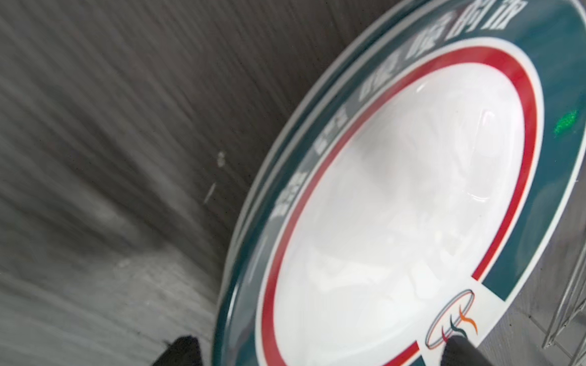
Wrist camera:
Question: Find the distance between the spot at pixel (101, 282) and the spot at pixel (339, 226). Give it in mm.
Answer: 78 mm

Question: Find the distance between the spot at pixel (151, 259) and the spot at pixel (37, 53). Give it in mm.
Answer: 61 mm

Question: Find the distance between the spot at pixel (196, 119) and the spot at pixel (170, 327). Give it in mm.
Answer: 73 mm

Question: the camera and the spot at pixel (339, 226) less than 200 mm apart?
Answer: yes

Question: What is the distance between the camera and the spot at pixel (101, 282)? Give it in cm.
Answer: 10.7 cm

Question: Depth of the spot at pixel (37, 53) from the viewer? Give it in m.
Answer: 0.075 m

